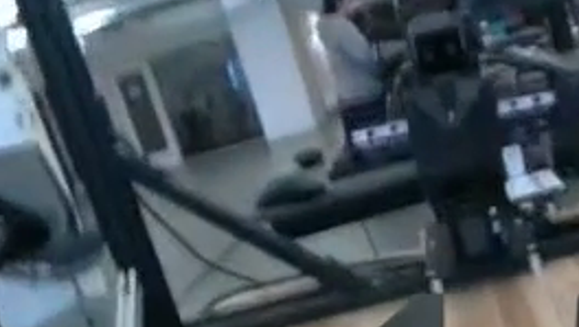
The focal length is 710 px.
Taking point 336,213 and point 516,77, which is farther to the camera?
point 336,213

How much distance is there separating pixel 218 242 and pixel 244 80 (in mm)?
3604

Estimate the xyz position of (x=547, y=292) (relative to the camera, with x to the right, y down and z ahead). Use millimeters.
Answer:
(240, 122, 637)

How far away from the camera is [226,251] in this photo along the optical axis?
2.976ft

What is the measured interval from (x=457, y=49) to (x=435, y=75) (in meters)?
0.028

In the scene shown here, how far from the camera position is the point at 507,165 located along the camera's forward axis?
703 millimetres

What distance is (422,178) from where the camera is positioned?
2.440ft

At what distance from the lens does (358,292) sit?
77.0cm

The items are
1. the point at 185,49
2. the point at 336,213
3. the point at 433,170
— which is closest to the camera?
the point at 433,170

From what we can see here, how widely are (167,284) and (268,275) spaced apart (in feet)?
0.419

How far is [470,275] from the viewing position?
2.398ft

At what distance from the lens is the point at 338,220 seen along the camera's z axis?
3.753 ft

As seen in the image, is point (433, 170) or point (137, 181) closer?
point (433, 170)

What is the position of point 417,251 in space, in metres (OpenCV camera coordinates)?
(0.158, 0.108, 0.871)

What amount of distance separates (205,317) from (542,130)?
1.508ft

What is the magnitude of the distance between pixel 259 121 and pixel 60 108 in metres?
3.691

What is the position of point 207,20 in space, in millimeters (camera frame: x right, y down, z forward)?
(-458, -834, 4459)

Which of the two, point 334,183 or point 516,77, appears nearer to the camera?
point 516,77

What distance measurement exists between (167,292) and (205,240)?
0.340ft

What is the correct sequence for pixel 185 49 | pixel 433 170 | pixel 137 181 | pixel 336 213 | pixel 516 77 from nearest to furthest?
pixel 516 77
pixel 433 170
pixel 137 181
pixel 336 213
pixel 185 49

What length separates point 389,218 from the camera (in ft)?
3.765

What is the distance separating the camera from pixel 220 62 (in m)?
4.471

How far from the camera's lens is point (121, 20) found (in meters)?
4.511
